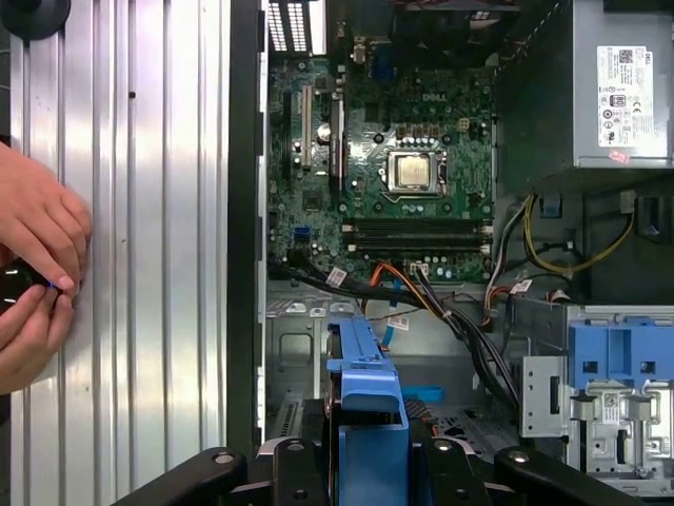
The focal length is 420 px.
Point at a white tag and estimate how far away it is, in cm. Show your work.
Location: (623, 65)
Endpoints: (625, 46), (627, 146)
Apparent size = sqrt((627 - 625)^2 + (146 - 46)^2) = 100 px
Physical size ≈ 7.7 cm
Distance = focal length * physical size / apparent size = 420 * 7.7 / 100 = 32.3 cm
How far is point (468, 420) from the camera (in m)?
0.45
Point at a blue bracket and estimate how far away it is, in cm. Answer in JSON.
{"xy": [373, 450], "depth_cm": 12.7}
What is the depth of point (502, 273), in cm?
46.2
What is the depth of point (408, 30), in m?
0.34
